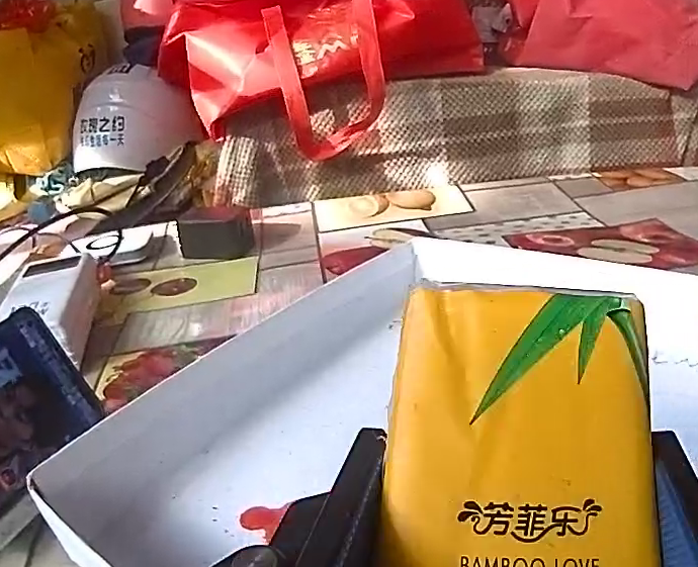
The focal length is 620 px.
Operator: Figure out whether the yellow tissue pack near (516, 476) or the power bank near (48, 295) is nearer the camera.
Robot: the yellow tissue pack
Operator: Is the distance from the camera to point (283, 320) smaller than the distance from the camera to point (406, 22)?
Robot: yes
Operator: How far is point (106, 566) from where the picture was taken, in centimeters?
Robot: 16.9 centimeters
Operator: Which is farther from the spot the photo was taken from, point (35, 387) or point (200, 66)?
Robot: point (200, 66)
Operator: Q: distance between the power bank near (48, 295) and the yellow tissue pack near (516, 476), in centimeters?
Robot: 39.3 centimeters
